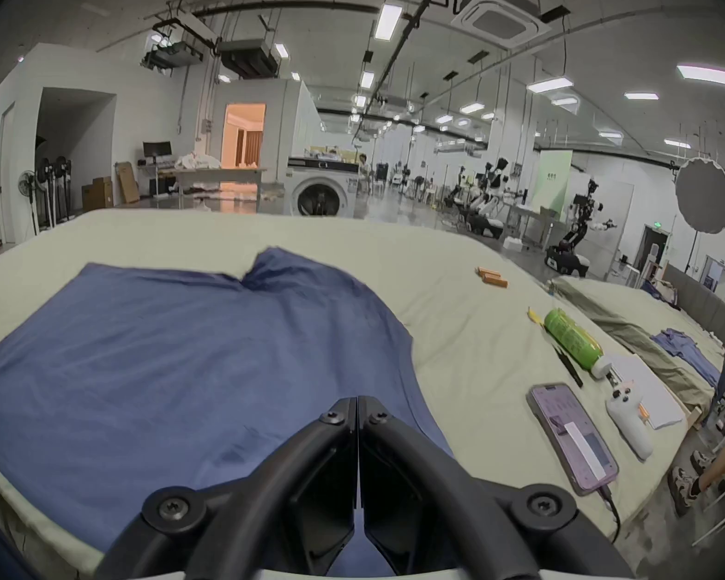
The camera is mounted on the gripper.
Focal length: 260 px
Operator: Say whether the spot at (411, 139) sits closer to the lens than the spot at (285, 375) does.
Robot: No
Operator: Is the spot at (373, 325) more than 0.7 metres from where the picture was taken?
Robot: No
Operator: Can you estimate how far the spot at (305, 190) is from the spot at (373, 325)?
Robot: 1.90 metres
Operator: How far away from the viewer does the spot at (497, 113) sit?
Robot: 5.46 metres
